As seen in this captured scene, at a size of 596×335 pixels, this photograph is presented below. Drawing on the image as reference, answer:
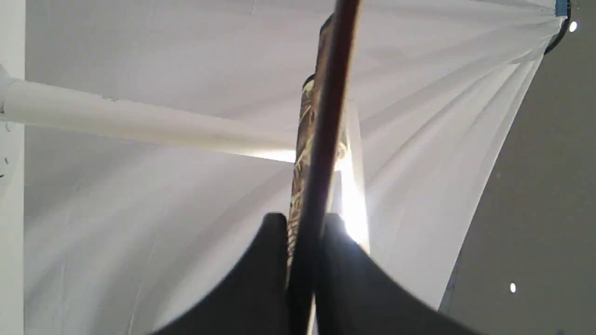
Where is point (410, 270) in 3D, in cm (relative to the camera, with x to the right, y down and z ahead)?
(39.4, 42.6, 141.1)

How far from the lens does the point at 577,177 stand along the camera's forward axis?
2152 mm

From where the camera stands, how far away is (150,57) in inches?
40.98

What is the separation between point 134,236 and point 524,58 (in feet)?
4.089

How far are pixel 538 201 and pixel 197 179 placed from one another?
1.861m

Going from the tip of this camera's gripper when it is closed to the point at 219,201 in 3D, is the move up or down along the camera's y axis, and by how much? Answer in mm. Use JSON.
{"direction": "down", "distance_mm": 143}

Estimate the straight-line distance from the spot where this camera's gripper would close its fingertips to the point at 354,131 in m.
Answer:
0.222

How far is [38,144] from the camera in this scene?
106.8cm

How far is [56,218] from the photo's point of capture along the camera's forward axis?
1.163 meters

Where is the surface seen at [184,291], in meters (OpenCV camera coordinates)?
(-0.335, 0.458, 1.301)

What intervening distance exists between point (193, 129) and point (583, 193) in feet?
8.114

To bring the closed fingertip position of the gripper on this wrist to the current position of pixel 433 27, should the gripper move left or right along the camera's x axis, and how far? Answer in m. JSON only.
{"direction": "right", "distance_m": 0.374}

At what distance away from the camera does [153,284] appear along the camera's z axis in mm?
1294

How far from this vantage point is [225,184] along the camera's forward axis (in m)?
1.222

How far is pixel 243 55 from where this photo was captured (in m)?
1.093

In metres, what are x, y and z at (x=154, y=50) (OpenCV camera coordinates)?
(-0.341, -0.229, 1.038)

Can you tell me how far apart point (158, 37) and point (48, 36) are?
23.9 cm

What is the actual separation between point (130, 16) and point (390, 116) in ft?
2.407

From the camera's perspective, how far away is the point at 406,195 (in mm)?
1314

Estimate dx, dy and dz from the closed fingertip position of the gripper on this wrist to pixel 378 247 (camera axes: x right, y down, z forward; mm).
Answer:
(272, 306, 1231)

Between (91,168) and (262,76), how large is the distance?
51.7cm

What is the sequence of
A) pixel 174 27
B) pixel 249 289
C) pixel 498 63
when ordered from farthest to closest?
pixel 498 63
pixel 174 27
pixel 249 289

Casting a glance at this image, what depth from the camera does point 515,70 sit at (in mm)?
1233

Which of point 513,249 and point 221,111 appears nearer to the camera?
point 221,111

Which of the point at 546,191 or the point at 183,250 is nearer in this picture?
the point at 183,250

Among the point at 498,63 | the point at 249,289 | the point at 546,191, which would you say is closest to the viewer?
the point at 249,289

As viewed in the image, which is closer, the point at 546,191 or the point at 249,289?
the point at 249,289
